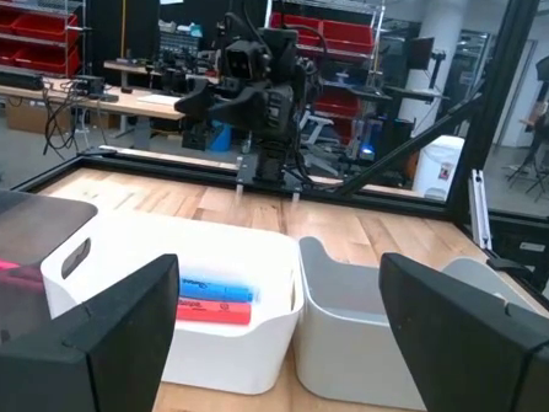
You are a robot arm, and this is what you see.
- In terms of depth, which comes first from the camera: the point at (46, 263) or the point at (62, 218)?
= point at (46, 263)
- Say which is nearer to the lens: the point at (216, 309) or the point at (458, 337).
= point at (458, 337)
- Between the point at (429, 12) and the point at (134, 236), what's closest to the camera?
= point at (134, 236)
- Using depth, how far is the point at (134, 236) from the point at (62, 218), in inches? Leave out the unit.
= 3.0
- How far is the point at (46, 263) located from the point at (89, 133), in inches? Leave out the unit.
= 99.6
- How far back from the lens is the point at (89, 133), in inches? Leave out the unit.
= 99.3
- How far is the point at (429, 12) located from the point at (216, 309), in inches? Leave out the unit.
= 153.3
